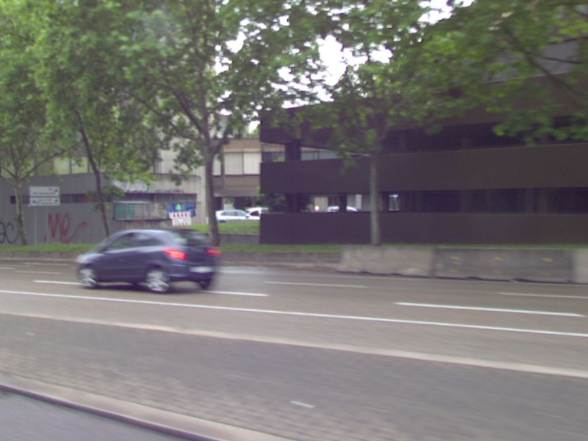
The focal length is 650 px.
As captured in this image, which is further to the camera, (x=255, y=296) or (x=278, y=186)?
(x=278, y=186)

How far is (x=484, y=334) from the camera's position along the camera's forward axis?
27.0 feet

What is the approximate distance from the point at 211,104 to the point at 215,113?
13.7 feet

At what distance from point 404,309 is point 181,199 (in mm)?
37794

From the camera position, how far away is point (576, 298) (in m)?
12.7

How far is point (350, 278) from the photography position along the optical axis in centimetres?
1836

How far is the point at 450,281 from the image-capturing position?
1719 centimetres

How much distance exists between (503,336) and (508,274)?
373 inches

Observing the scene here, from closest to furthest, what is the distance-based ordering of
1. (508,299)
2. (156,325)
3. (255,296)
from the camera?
(156,325) → (508,299) → (255,296)

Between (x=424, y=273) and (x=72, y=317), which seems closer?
(x=72, y=317)

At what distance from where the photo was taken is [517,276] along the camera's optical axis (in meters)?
17.0

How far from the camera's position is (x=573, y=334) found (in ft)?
27.4

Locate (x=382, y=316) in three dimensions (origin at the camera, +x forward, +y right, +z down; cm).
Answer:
(1023, 132, 144)

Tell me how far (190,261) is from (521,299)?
6413 mm

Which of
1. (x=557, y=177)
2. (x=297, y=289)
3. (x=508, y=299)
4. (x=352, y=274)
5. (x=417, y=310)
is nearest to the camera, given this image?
(x=417, y=310)

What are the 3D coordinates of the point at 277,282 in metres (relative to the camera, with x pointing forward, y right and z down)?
(17.20, -0.45, 1.59)

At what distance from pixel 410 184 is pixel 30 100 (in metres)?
17.3

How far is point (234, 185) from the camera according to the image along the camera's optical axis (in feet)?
178

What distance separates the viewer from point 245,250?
14.7 m

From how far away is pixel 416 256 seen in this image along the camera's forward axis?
752 inches

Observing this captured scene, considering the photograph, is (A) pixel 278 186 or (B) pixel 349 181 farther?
(A) pixel 278 186

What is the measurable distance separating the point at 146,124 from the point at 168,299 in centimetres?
2324

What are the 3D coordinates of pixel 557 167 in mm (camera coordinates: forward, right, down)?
(26159, 9839, -1937)
